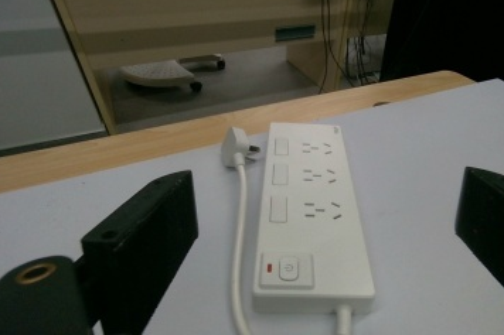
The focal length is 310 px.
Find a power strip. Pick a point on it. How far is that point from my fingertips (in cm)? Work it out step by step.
Where the fingertips would meet: pixel (320, 185), depth ≈ 11.4 cm
Power strip: pixel (313, 279), depth ≈ 21.6 cm
Forward = object depth - fingertip depth = 21.6 - 11.4 = 10.2 cm
Right of the fingertips ≈ 0.4 cm
Down from the fingertips ≈ 7.3 cm
Total distance = √(forward² + right² + down²) = √(10.2² + 0.4² + 7.3²) = 12.5 cm
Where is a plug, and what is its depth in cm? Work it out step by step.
Pixel: (237, 147)
Edge pixels: (222, 159), (247, 137)
Apparent size = √((247 - 222)² + (159 - 137)²) = 33 px
True size ≈ 3.6 cm
Depth = focal length · true size / apparent size = 310 · 3.6 / 33 = 33.8 cm
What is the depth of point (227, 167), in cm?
33.8
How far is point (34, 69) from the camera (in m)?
1.091
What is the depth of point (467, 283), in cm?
24.7
